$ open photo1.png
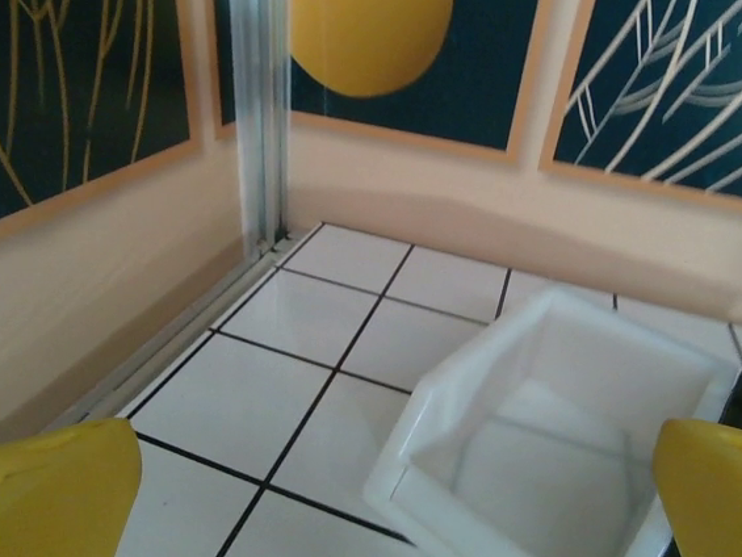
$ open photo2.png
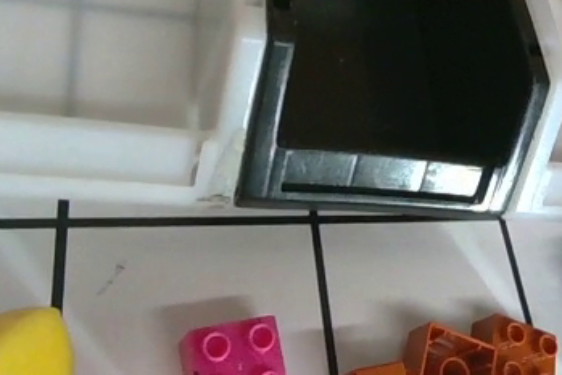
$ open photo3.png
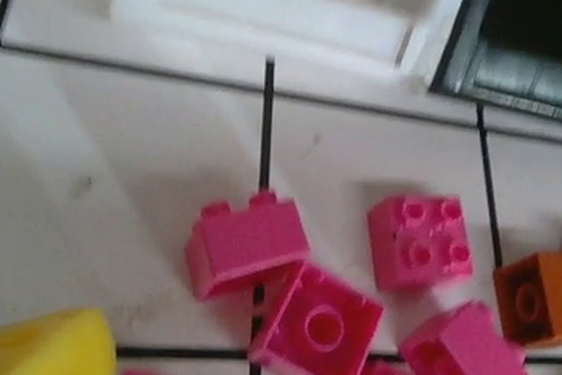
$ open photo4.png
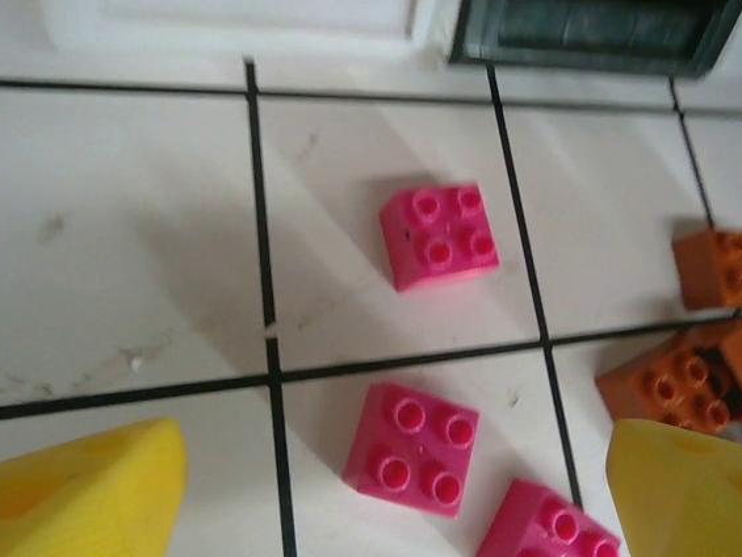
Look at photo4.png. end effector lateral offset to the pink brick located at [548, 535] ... Right 4.6 centimetres.
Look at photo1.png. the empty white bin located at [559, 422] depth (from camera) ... 34.6 centimetres.
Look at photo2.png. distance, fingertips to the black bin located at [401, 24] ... 27.2 centimetres.
